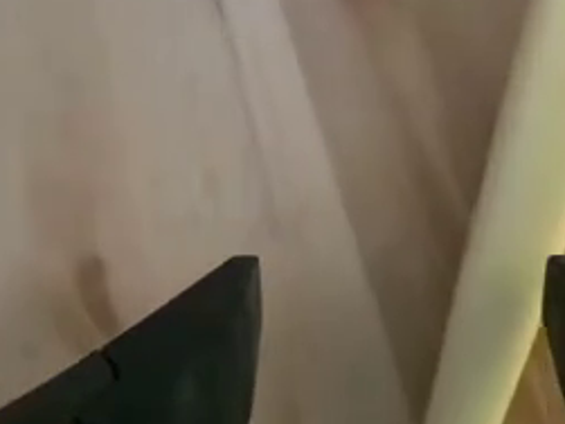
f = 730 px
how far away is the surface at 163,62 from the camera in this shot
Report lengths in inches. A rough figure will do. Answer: 5 inches
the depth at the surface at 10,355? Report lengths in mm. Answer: 140 millimeters
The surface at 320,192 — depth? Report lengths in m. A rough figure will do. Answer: 0.13 meters
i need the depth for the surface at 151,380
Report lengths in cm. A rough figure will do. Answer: 7 centimeters
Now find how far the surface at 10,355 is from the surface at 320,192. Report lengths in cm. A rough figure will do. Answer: 6 centimeters
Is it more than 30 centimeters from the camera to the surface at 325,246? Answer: no
